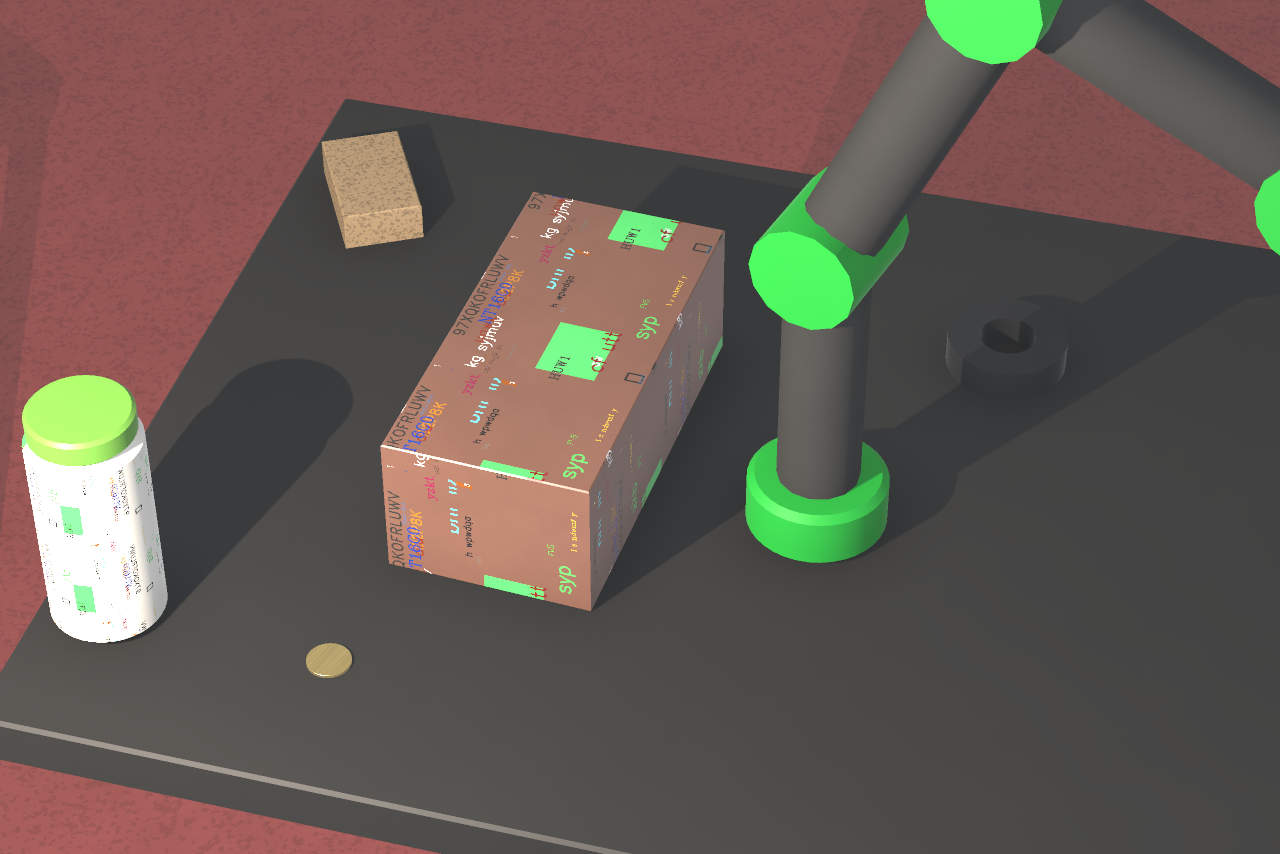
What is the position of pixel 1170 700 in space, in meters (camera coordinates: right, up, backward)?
(0.273, -0.141, -1.615)

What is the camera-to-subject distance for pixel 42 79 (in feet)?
11.420

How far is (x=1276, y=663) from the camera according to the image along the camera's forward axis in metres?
1.635

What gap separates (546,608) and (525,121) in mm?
1807

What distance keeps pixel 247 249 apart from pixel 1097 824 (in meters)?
1.852

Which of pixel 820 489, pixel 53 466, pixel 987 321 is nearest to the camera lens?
pixel 53 466

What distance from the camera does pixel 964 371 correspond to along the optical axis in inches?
70.70

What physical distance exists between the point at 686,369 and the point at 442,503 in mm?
183

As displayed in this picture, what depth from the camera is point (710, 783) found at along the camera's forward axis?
1572mm

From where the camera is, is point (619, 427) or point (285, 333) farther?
point (285, 333)

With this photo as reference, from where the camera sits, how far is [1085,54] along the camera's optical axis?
1431mm

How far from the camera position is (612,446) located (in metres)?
1.635

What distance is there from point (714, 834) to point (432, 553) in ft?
0.776

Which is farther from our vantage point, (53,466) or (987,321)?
(987,321)

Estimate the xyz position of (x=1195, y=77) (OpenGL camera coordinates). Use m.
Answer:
(0.254, 0.160, -1.434)

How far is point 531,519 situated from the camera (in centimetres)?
163.4

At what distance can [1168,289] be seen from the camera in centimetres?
187.0

